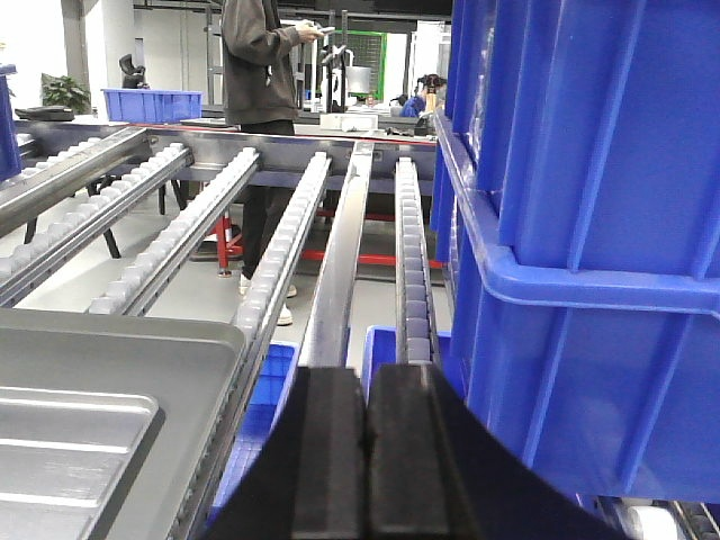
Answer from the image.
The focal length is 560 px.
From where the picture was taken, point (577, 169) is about 28.0 cm away.
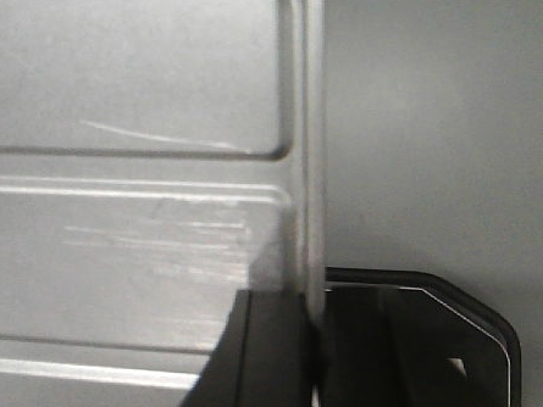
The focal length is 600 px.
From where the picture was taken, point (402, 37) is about 96.3 cm away.
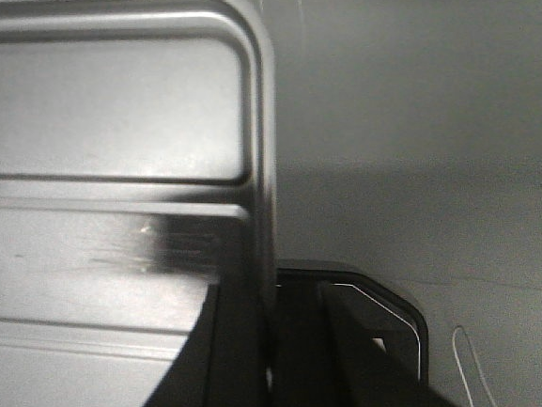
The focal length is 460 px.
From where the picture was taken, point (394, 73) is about 95.2 cm away.
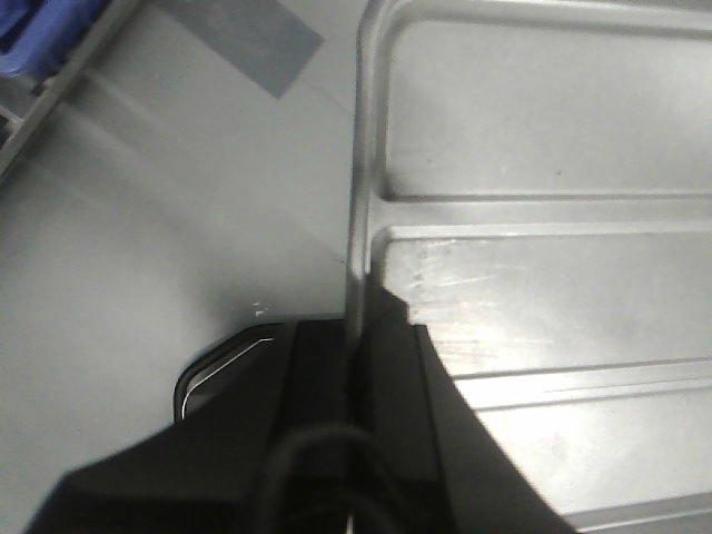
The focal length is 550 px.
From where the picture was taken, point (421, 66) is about 14.8 cm away.
